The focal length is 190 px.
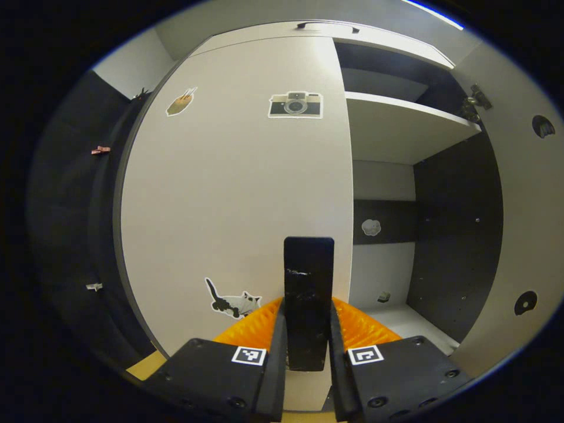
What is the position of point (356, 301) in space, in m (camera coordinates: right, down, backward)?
(0.210, 0.300, -0.462)

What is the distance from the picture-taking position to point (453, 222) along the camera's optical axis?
0.256 m

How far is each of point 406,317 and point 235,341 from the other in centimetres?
49.5

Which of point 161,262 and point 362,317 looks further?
point 161,262

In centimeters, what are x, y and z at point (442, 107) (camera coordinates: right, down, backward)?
(31.6, -24.9, -21.7)

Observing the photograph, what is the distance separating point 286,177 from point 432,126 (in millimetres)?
272

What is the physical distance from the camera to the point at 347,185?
0.456ft

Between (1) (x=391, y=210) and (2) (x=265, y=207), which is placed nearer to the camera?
(2) (x=265, y=207)

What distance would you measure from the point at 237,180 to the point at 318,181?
6.7 cm

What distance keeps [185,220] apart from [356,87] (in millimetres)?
461

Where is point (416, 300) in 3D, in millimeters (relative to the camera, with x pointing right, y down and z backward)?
(358, 279, -359)

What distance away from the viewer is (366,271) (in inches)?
18.42

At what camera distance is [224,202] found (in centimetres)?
15.3

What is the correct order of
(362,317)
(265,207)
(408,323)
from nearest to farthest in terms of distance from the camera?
(362,317) < (265,207) < (408,323)

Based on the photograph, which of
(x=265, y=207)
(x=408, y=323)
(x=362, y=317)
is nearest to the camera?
(x=362, y=317)

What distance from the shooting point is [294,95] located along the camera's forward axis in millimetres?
151

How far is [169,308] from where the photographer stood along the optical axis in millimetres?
159

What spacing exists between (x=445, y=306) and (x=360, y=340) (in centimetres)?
37.1

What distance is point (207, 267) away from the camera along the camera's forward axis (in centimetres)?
15.3

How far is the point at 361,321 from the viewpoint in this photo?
0.302ft

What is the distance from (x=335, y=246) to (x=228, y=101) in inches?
7.50

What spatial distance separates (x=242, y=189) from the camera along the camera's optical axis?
15.1cm

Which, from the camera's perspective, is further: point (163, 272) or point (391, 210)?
point (391, 210)
